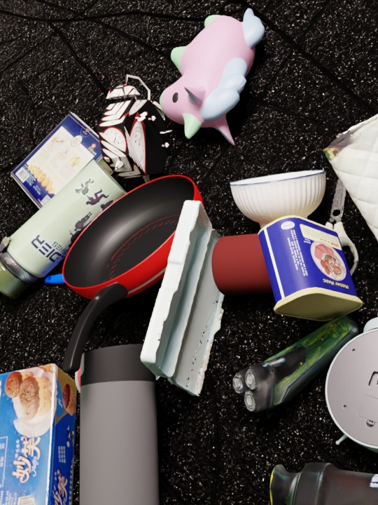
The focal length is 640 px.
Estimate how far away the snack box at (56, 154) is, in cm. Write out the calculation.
Edge pixels: (92, 129), (27, 195)
True span ≈ 14.9 cm
Apparent span = √((92 − 27)² + (195 − 129)²) = 93 px
Distance = focal length × true span / apparent span = 640 × 14.9 / 93 = 102.5 cm
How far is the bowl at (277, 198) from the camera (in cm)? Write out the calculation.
Edge pixels: (233, 199), (325, 184)
True span ≈ 11.6 cm
Apparent span = √((325 − 233)² + (199 − 184)²) = 93 px
Distance = focal length × true span / apparent span = 640 × 11.6 / 93 = 79.8 cm
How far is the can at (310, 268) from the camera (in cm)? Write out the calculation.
Edge pixels: (298, 216), (321, 321)
True span ≈ 11.7 cm
Apparent span = √((321 − 298)² + (321 − 216)²) = 107 px
Distance = focal length × true span / apparent span = 640 × 11.7 / 107 = 70.0 cm
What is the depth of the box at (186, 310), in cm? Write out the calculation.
Edge pixels: (202, 204), (153, 374)
True span ≈ 20.6 cm
Apparent span = √((202 − 153)² + (374 − 204)²) = 177 px
Distance = focal length × true span / apparent span = 640 × 20.6 / 177 = 74.5 cm
